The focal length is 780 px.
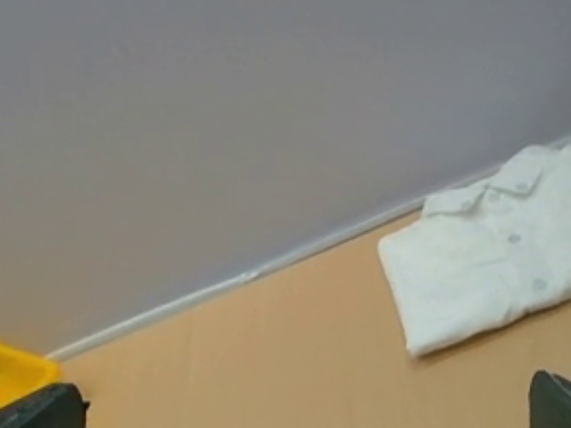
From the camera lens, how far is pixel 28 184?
952 millimetres

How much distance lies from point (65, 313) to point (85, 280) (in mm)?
66

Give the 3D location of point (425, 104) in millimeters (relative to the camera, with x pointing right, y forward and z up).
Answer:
(162, 901, 125)

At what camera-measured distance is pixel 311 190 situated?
0.959 metres

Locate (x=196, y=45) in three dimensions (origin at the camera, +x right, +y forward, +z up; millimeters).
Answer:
(-95, 866, 180)

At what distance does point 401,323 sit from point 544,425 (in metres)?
0.657

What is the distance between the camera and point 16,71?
87.9 cm

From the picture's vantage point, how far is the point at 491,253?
76.8cm

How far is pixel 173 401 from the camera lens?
2.815 ft

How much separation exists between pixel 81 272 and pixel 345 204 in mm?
355

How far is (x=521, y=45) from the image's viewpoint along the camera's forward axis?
866 millimetres

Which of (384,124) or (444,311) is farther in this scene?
(384,124)

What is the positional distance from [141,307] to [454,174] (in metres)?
0.448

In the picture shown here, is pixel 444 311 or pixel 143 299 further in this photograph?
pixel 143 299

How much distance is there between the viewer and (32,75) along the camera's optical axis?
880 mm

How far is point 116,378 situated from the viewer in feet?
3.123

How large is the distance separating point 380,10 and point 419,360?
0.376m

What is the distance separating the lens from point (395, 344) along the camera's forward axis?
2.496ft

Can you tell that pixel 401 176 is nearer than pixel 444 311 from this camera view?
No

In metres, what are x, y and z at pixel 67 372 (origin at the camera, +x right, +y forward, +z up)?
(-0.286, 1.016, -0.209)

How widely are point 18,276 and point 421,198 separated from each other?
1.734 feet
